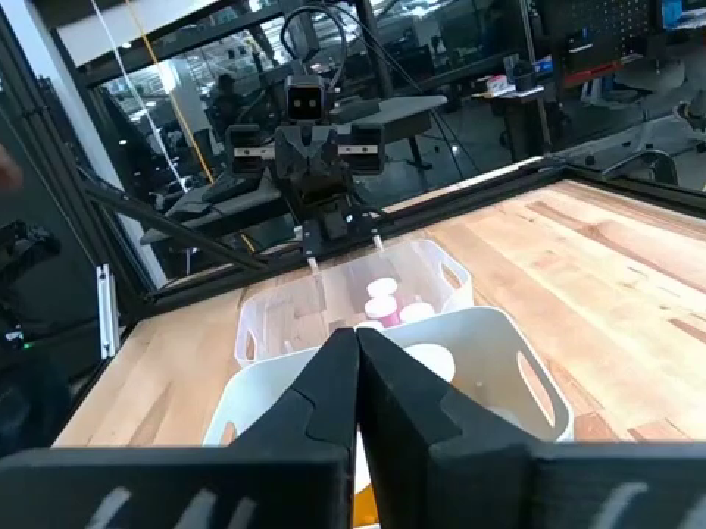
Query: Determine whether the spot at pixel 430,328 is positioned farther from the camera than the spot at pixel 38,52.
Result: no
Query: Which one is closer up, the spot at pixel 600,27 or the spot at pixel 478,146? Answer in a sentence.
Result: The spot at pixel 600,27 is the nearer one.
Query: Has the spot at pixel 322,393 got more than 0.13 metres of space between it and the camera?
Result: no
Query: What depth does the camera see the spot at pixel 434,422 at? Tell me briefly.
Result: Close to 0.064 metres.
Query: Could you estimate how far the spot at pixel 324,420 is from the camera? Answer in a sentence.
Result: It's about 0.063 metres away.
